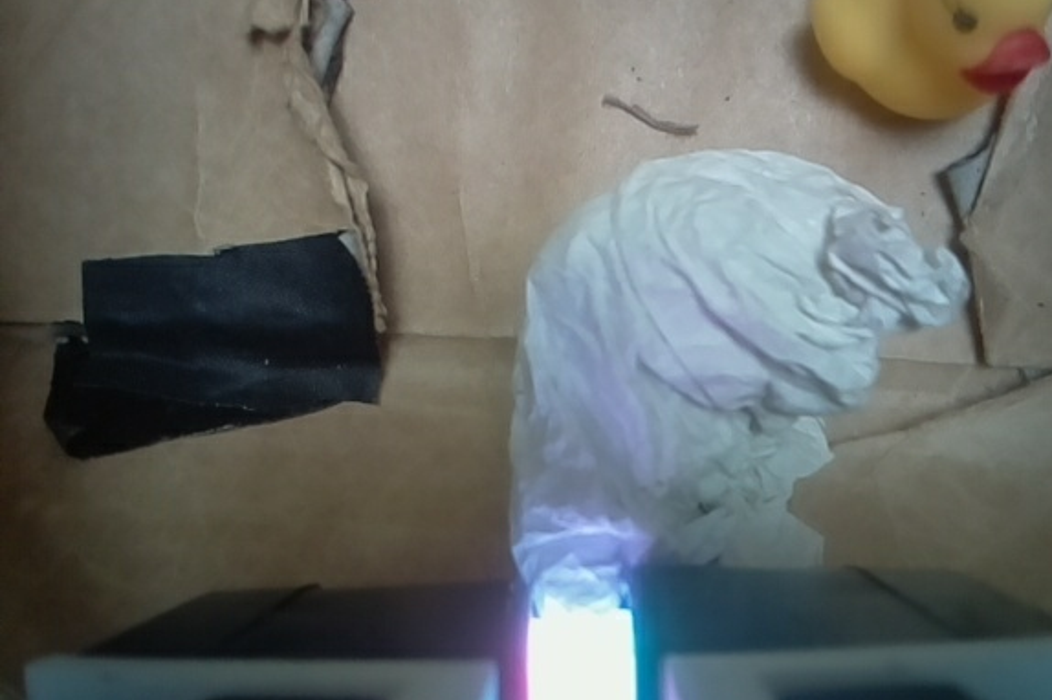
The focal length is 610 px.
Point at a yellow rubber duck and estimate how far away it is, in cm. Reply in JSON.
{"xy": [939, 30], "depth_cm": 6.9}
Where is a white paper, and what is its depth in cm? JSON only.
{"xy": [715, 352], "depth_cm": 7.4}
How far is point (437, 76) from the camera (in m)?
0.087
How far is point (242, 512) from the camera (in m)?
0.099
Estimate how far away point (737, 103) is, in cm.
8.9
